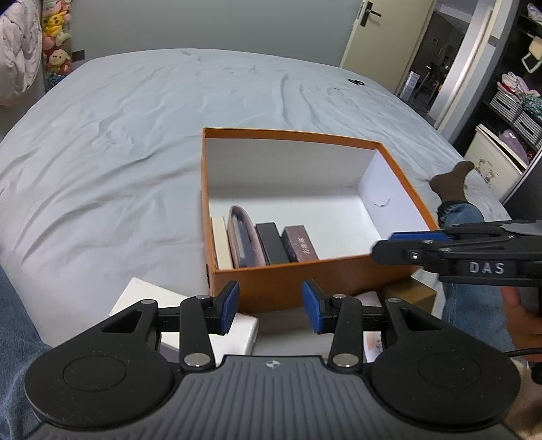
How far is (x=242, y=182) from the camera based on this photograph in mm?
382

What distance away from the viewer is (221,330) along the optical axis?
0.312 ft

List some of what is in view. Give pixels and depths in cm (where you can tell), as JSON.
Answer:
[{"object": "orange box", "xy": [298, 281]}, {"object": "bed", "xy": [136, 135], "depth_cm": 38.0}]

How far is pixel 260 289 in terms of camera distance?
0.22 meters

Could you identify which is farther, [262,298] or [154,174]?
[154,174]

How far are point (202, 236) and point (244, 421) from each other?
0.874 feet

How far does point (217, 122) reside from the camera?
47.7cm

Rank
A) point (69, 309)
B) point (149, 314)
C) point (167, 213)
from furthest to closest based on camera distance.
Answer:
1. point (167, 213)
2. point (69, 309)
3. point (149, 314)

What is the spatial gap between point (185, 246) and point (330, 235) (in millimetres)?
205

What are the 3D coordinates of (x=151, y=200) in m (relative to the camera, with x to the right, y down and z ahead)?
(-0.165, -0.034, 0.306)

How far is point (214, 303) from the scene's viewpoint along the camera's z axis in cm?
10.3

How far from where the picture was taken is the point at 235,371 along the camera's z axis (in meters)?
0.06

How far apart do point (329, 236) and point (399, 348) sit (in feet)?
1.02

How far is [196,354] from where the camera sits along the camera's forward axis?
0.207ft

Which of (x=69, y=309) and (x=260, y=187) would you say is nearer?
(x=69, y=309)

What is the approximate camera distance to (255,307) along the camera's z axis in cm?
24.3

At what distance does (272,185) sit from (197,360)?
355 millimetres

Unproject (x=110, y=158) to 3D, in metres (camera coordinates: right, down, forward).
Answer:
(-0.263, -0.107, 0.328)
